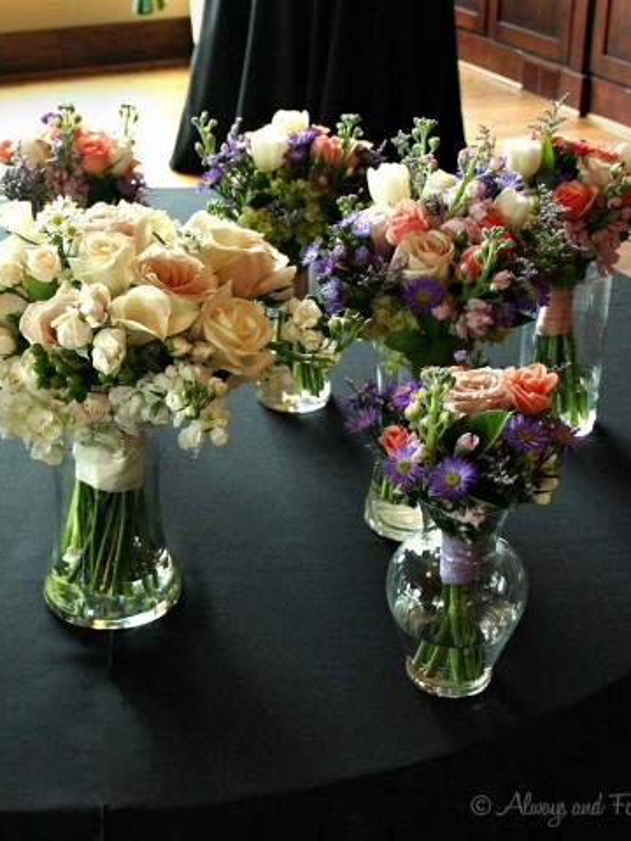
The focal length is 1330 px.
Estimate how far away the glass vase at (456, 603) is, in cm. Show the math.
Edges: (460, 520), (459, 699)
Actual size ≈ 16.6 cm
Size in pixels = √((460 - 459)² + (699 - 520)²) = 179 px
Depth = focal length × actual size / size in pixels = 1330 × 16.6 / 179 = 123.3 cm
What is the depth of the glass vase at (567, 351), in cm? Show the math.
Edges: (595, 267), (575, 436)
Actual size ≈ 21.3 cm
Size in pixels = √((595 - 575)² + (436 - 267)²) = 170 px
Depth = focal length × actual size / size in pixels = 1330 × 21.3 / 170 = 166.6 cm
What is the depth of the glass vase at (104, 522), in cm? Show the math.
Edges: (128, 439), (128, 630)
Actual size ≈ 19.4 cm
Size in pixels = 630 - 439 = 191 px
Depth = focal length × actual size / size in pixels = 1330 × 19.4 / 191 = 135.1 cm
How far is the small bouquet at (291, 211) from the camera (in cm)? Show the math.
Edges: (286, 110), (301, 415)
Actual size ≈ 39.3 cm
Size in pixels = √((301 - 286)² + (415 - 110)²) = 305 px
Depth = focal length × actual size / size in pixels = 1330 × 39.3 / 305 = 171.4 cm
